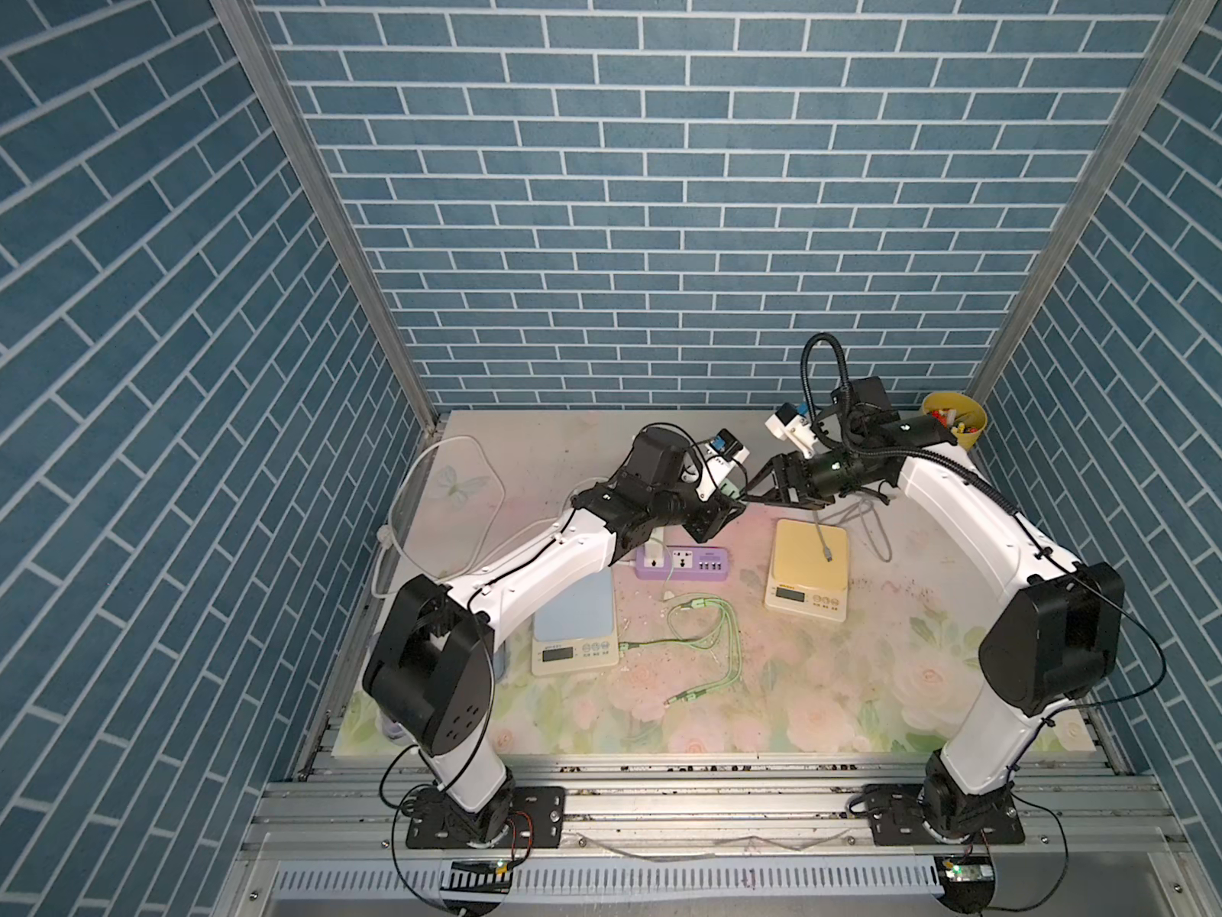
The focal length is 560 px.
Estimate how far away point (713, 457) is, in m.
0.726
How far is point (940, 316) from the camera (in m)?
1.079
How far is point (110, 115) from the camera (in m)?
0.559
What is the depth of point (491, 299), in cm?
104.7
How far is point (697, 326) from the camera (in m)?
1.091
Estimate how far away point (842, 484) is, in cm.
72.4
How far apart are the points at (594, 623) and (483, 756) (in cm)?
32.5
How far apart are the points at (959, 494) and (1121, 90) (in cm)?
70.3
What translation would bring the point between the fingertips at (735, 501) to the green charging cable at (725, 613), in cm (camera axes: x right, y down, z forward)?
-0.8, 19.1, 9.6
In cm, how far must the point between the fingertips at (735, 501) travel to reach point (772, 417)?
13.6
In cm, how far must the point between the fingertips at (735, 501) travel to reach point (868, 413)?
24.0
